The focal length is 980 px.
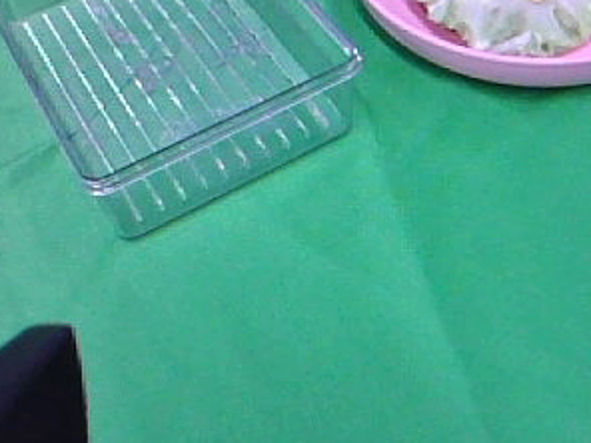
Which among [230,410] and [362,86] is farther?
[362,86]

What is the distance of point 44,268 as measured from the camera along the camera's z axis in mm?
446

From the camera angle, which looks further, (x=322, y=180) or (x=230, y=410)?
(x=322, y=180)

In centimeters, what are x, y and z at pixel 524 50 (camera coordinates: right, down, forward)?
(11.3, -8.4, 47.4)

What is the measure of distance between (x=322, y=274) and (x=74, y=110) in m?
0.16

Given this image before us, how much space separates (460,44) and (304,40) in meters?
0.08

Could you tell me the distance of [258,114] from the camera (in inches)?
16.88

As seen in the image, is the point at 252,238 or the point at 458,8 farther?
the point at 458,8

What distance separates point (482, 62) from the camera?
46.0 cm

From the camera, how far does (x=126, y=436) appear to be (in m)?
0.40

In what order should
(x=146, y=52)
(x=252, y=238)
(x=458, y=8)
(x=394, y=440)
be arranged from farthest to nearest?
1. (x=146, y=52)
2. (x=458, y=8)
3. (x=252, y=238)
4. (x=394, y=440)

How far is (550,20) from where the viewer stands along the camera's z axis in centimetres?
47.5

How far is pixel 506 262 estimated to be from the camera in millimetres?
420

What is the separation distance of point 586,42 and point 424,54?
83 millimetres

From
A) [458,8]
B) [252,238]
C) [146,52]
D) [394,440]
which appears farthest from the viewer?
[146,52]

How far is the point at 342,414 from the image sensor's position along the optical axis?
0.39m

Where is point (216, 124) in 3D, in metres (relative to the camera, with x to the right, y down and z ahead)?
(-0.034, -0.041, 0.422)

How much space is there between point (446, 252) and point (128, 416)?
5.75 inches

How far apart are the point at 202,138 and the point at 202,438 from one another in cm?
12.2

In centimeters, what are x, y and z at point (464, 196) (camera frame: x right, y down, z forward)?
(7.6, -1.1, 44.2)

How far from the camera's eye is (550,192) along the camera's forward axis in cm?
43.8

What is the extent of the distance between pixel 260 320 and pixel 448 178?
10.8cm

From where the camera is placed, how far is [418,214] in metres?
0.44
